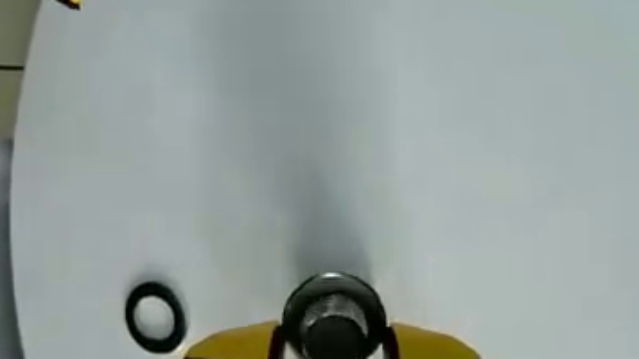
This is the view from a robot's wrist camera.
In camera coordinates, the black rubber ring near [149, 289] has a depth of 16.6 centimetres.
